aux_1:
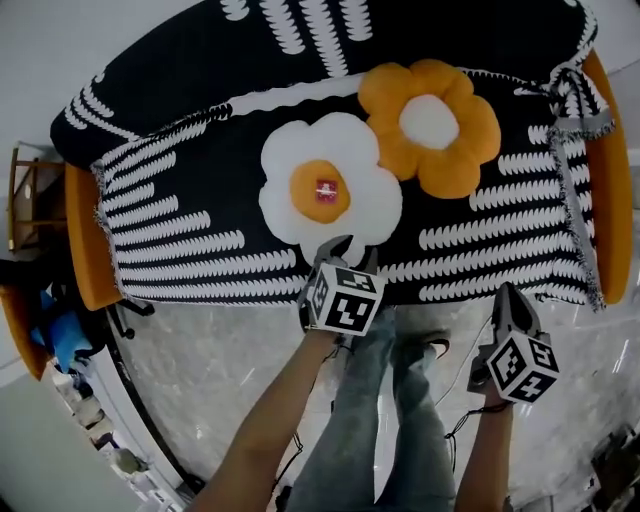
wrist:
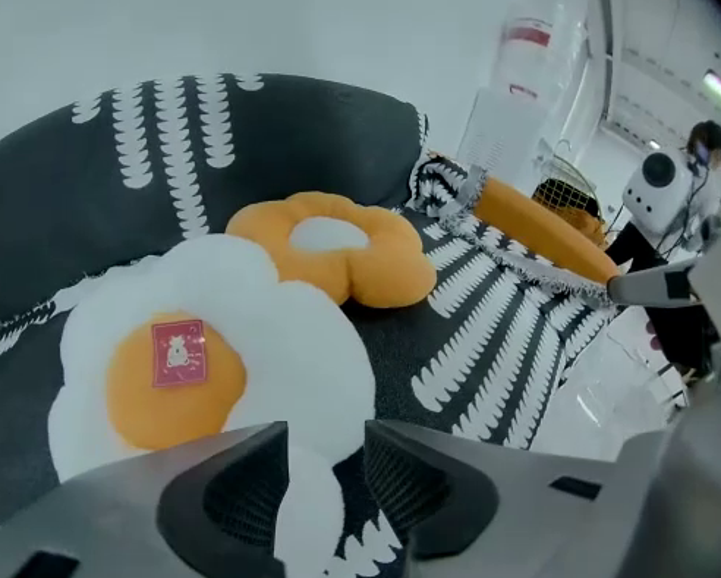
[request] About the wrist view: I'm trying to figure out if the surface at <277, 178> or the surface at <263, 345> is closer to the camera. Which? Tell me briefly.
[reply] It looks like the surface at <263, 345> is nearer.
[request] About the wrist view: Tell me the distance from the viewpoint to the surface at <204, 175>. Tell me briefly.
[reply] 283 millimeters, roughly.
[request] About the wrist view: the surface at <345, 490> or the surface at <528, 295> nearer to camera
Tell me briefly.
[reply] Looks like the surface at <345, 490>.
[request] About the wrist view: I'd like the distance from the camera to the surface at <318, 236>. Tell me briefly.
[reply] It's 299 millimeters away.
